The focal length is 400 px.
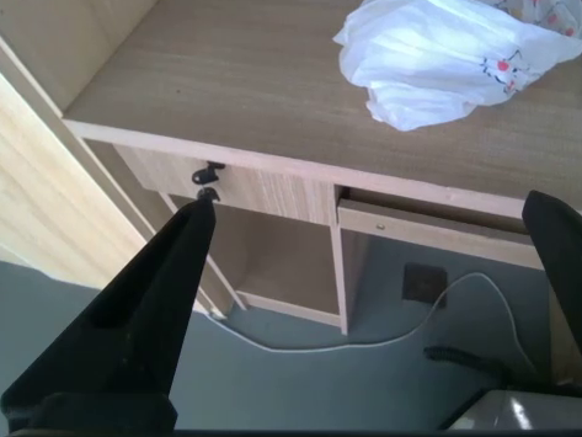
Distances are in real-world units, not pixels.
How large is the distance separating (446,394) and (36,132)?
0.952m

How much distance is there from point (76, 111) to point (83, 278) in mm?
677

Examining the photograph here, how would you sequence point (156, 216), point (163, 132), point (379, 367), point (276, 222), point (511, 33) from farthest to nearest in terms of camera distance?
point (276, 222), point (379, 367), point (156, 216), point (163, 132), point (511, 33)

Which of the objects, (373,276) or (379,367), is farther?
(373,276)

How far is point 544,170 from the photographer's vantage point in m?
0.382

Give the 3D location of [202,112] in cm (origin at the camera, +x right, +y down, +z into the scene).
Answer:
(-10.1, -12.2, 47.7)

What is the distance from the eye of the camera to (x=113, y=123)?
0.482 metres

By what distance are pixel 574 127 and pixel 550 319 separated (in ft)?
2.514

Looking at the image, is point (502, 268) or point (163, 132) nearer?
point (163, 132)

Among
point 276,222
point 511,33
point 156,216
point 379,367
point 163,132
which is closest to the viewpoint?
point 511,33

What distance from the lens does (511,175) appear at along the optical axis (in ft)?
1.255

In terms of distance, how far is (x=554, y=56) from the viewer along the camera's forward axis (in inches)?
14.70

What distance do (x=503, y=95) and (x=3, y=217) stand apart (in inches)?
34.40

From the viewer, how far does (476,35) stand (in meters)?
0.351

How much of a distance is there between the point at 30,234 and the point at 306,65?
2.240 ft

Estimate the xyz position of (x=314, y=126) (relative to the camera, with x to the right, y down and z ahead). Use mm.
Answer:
(27, -102, 447)

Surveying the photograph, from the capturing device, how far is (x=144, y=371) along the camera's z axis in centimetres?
8.6

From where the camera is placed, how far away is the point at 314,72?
49.7cm

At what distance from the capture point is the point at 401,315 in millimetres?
1035

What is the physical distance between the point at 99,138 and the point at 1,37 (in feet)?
0.425

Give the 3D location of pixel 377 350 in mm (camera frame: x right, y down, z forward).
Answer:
(221, 337, 1001)

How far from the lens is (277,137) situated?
443 millimetres

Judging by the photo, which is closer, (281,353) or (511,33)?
(511,33)
